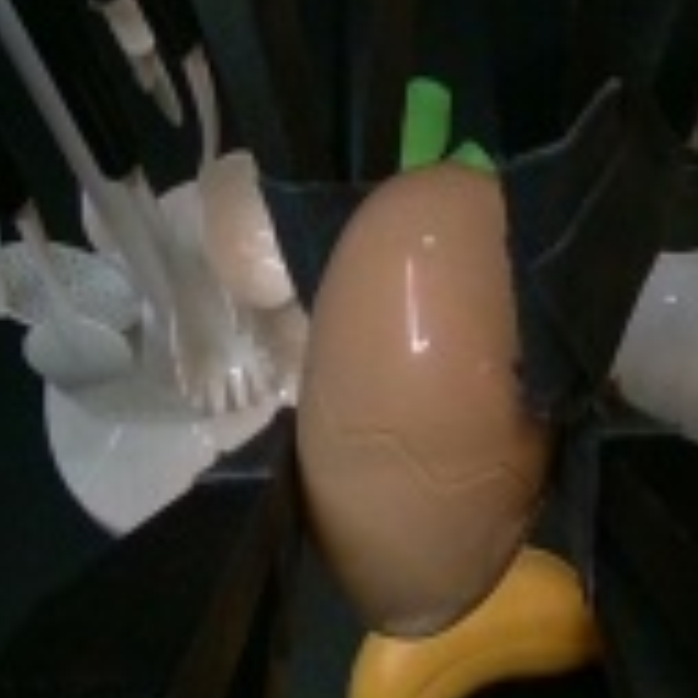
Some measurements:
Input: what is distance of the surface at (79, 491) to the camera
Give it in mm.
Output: Estimated at 348 mm.
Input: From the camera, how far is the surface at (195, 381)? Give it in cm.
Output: About 32.8 cm.
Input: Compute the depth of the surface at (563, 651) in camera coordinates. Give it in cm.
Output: The surface at (563, 651) sits about 26.8 cm away.
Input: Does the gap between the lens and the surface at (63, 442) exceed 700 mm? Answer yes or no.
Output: No.
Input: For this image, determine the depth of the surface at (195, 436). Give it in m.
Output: The surface at (195, 436) sits about 0.338 m away.
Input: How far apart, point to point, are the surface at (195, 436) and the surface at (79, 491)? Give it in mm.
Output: Looks like 50 mm.
